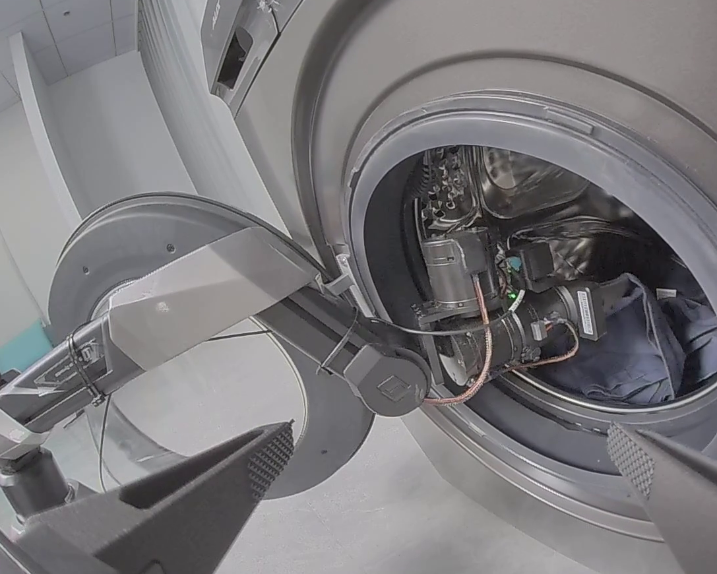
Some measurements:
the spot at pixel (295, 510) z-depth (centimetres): 75.1
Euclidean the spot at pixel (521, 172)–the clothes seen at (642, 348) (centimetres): 29.9
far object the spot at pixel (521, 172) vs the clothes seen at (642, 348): spot at pixel (521, 172)
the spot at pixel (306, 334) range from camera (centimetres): 25.5
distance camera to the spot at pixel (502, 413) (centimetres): 32.4
